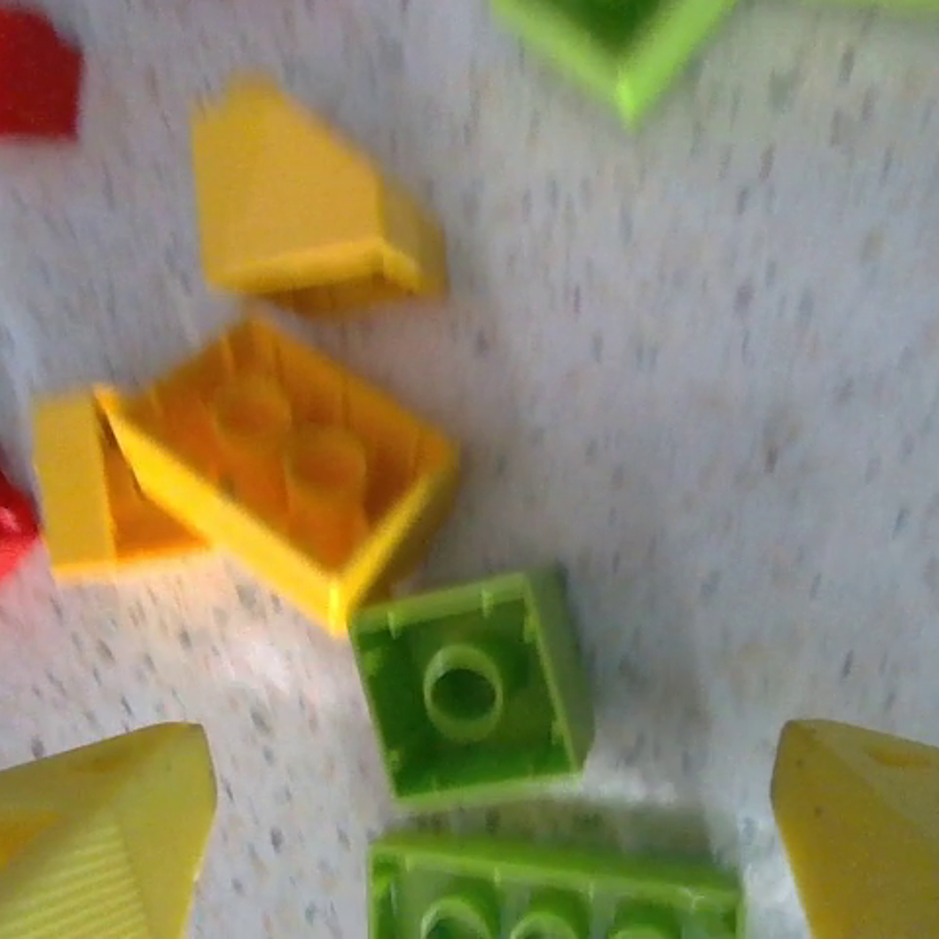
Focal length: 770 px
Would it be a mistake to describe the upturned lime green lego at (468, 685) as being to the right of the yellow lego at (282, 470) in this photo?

no

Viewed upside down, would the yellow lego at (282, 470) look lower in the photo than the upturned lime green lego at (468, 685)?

yes

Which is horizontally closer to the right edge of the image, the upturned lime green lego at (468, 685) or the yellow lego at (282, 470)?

the upturned lime green lego

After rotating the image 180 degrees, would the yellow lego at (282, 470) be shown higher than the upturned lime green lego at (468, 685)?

no

